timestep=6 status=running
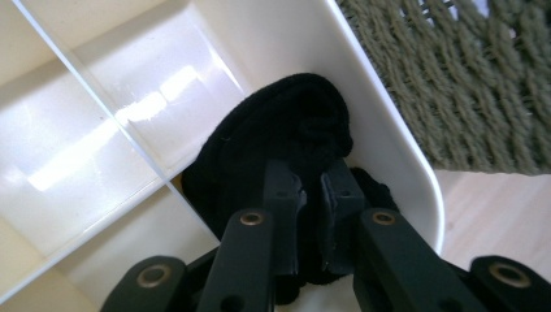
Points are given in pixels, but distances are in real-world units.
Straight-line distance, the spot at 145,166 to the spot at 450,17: 0.141 meters.
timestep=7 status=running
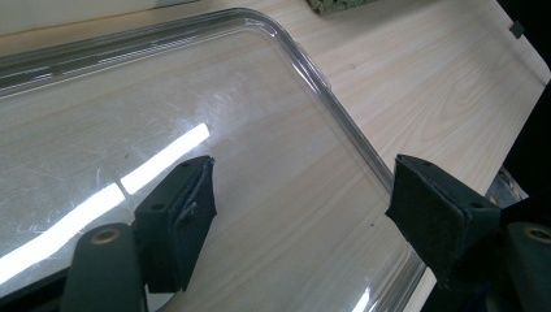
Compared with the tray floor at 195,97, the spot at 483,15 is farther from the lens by 0.238 meters.
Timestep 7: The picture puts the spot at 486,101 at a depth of 0.302 meters.
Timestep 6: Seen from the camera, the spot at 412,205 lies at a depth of 0.089 meters.
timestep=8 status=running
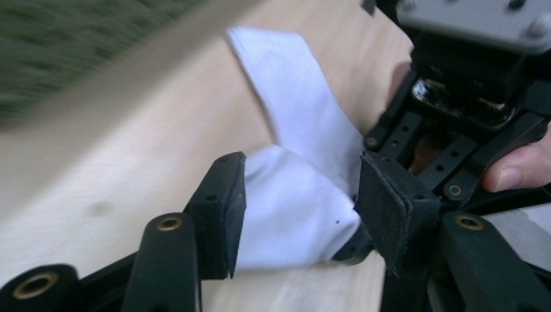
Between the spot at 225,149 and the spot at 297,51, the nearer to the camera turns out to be the spot at 225,149.
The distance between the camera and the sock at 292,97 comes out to 0.206 meters.
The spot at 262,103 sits 0.188 meters from the camera.
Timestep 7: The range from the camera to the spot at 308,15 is 0.221 meters.
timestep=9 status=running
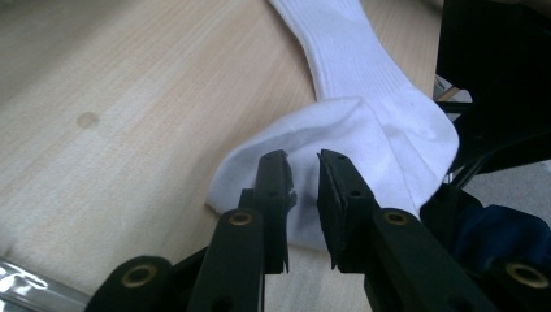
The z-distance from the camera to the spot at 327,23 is 0.170 meters.
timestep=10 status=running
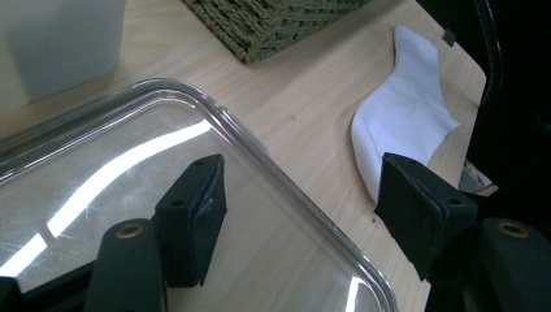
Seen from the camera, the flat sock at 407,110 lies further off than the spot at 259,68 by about 0.069 meters.
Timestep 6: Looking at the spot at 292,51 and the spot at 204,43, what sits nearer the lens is the spot at 292,51.
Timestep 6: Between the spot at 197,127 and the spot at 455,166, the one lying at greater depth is the spot at 455,166.
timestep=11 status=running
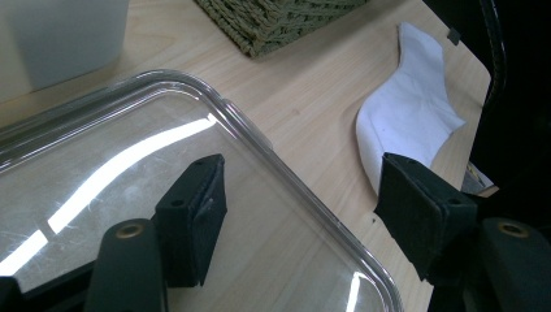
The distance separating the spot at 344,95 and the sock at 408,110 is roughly 0.079 meters.
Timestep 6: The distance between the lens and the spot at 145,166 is 0.123 meters.
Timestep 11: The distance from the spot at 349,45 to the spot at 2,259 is 0.283 meters.
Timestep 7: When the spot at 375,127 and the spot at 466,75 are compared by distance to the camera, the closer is the spot at 375,127.
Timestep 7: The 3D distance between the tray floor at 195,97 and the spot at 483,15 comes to 0.442 meters.
